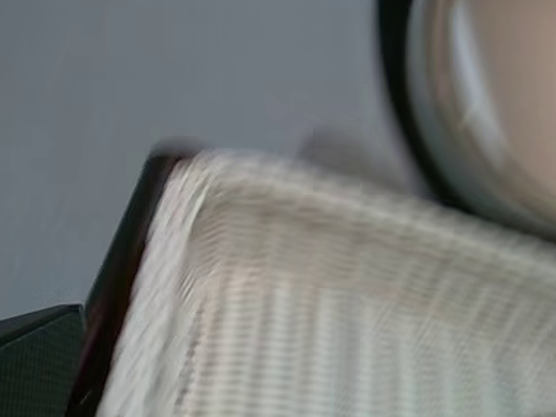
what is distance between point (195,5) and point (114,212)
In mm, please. That's roughly 500mm.
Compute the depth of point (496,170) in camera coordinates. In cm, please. The camera is 41.7cm from point (496,170).
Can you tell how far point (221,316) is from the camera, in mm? Around 299mm.
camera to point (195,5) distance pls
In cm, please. Roughly 107.6cm.
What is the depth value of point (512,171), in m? The camera is 0.410m from point (512,171).
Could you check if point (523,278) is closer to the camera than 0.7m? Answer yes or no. yes
